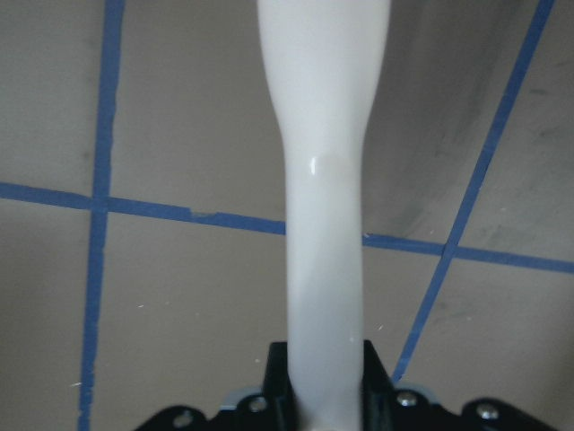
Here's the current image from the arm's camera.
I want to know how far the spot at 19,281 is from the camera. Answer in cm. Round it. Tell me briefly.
In this image, the depth of the spot at 19,281 is roughly 27 cm.
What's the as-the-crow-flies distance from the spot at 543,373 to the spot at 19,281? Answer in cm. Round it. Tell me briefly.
Going straight from the spot at 543,373 to the spot at 19,281 covers 43 cm.
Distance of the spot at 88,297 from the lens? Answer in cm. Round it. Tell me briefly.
The spot at 88,297 sits 28 cm from the camera.
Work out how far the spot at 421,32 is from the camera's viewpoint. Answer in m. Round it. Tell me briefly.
The estimated depth of the spot at 421,32 from the camera is 0.24 m.
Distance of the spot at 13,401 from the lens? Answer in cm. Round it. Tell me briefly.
The z-distance from the camera to the spot at 13,401 is 30 cm.
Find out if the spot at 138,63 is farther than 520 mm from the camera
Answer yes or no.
No
